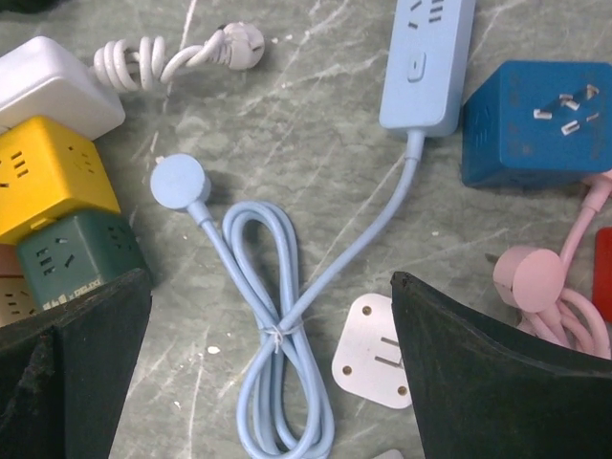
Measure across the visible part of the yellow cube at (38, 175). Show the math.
True size ≈ 6.2 cm
Edge pixels: (21, 123), (54, 221)
Size in pixels = √((54 − 21)² + (221 − 123)²) = 103 px
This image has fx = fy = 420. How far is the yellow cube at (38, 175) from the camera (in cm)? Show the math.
Depth = focal length × true size ÷ size in pixels = 420 × 6.2 ÷ 103 = 25.3 cm
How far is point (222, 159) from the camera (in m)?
0.301
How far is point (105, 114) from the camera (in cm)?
27.7
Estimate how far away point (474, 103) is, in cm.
25.7
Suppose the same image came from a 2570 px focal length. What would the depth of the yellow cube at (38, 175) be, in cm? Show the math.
Depth = focal length × true size ÷ size in pixels = 2570 × 6.2 ÷ 103 = 154.7 cm
